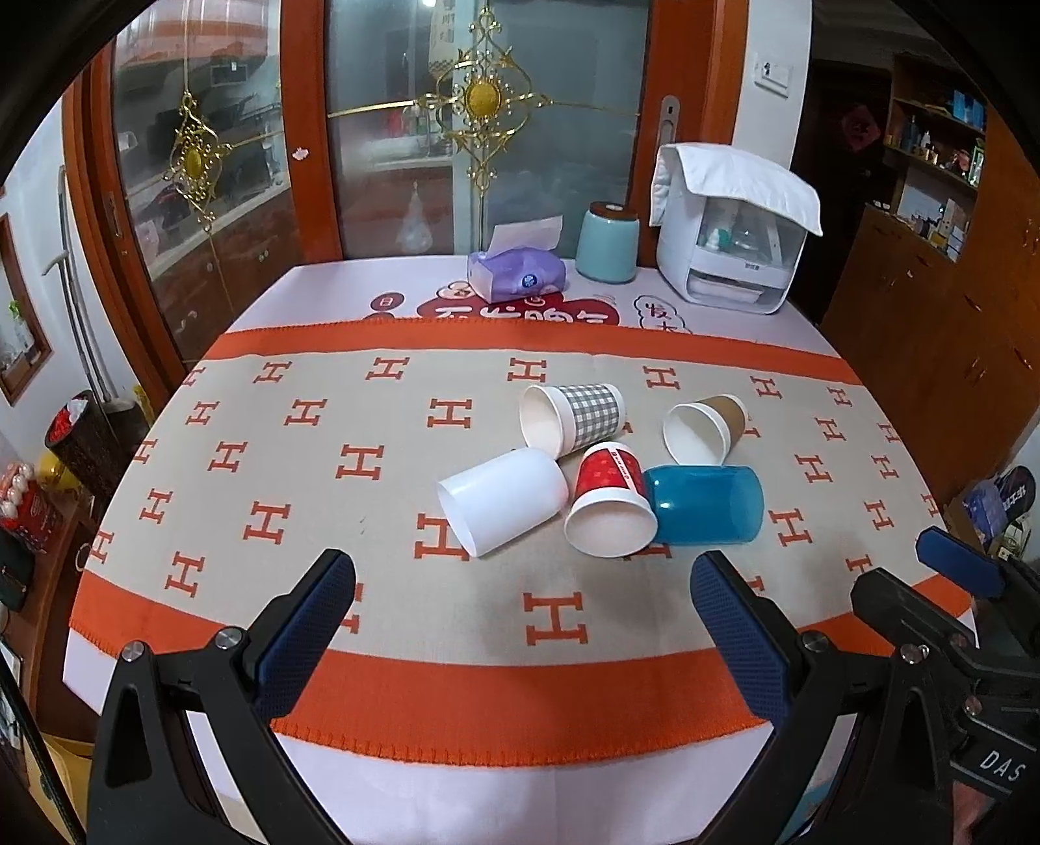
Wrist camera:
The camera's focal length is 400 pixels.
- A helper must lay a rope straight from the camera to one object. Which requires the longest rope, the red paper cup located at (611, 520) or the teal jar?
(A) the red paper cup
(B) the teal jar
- B
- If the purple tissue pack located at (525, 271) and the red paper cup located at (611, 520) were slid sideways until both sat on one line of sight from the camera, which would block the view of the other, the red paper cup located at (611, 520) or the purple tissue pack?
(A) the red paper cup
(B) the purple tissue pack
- A
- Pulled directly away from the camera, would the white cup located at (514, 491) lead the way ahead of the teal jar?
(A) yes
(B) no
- B
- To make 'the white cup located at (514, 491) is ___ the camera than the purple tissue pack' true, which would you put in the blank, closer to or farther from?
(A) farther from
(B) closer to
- B
